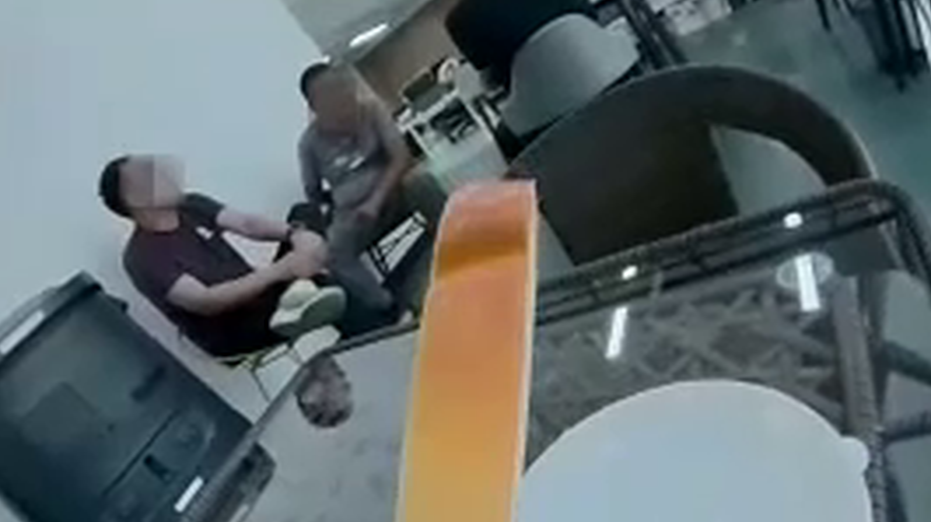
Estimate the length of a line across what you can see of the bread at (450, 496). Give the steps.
Actual span ≈ 2.3 cm
Endpoints: (401, 490), (516, 504)
Span in the image = √((516 - 401)² + (504 - 490)²) = 116 px
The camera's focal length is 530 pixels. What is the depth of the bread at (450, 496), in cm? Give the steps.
Distance = focal length × actual span / span in the image = 530 × 2.3 / 116 = 10.5 cm
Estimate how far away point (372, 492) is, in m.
0.38
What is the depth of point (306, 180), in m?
2.48
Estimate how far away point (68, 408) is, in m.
1.06
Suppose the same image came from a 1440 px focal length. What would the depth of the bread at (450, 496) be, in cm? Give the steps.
Distance = focal length × actual span / span in the image = 1440 × 2.3 / 116 = 28.6 cm
